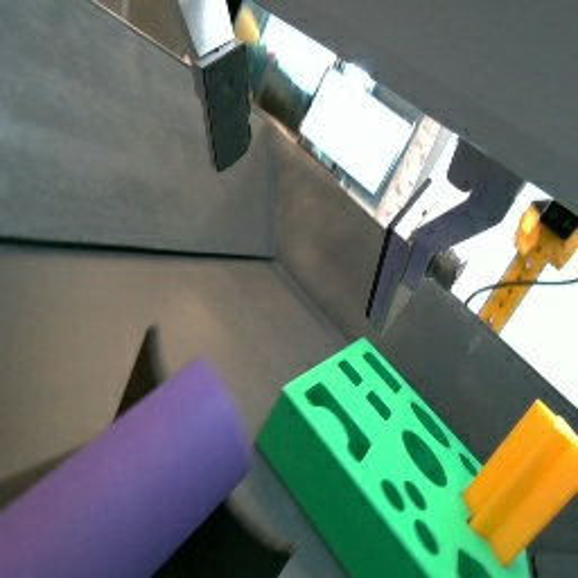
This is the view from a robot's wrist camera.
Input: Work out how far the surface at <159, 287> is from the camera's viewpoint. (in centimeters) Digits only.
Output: 37.9
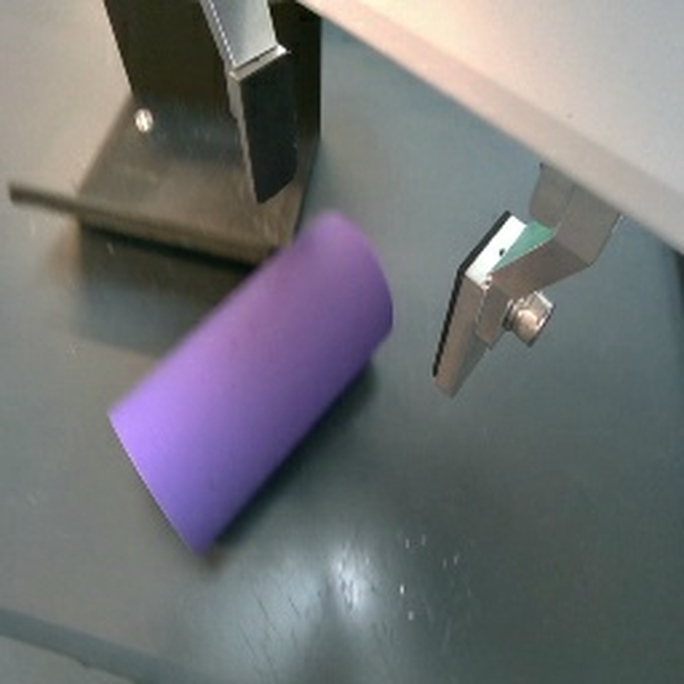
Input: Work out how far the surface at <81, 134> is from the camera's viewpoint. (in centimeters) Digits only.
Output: 24.8
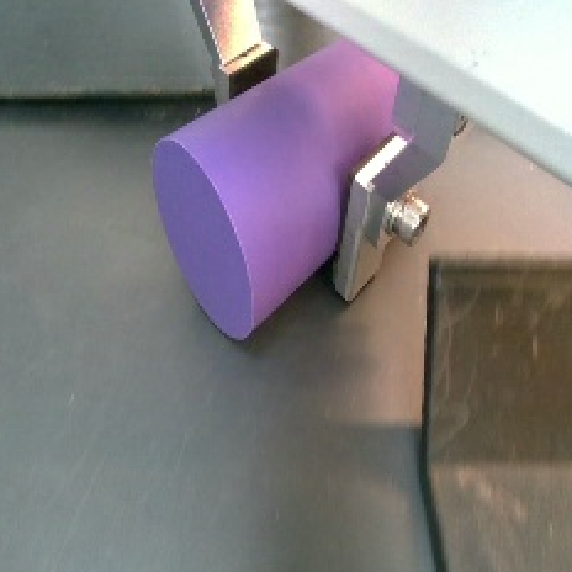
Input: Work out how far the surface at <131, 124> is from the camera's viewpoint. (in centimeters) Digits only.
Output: 20.1
